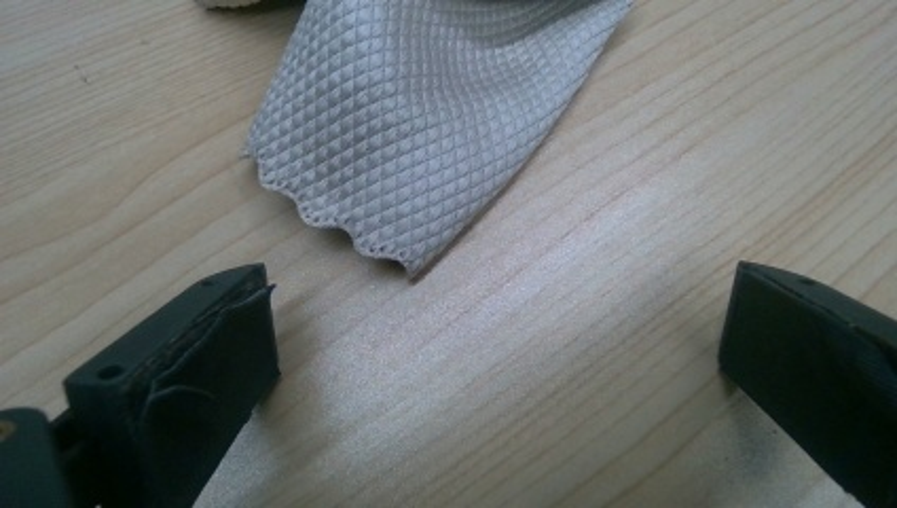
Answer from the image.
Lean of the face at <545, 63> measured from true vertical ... 86°
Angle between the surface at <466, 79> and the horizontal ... 28°
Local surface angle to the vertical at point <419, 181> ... 68°
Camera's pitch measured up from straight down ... 22°
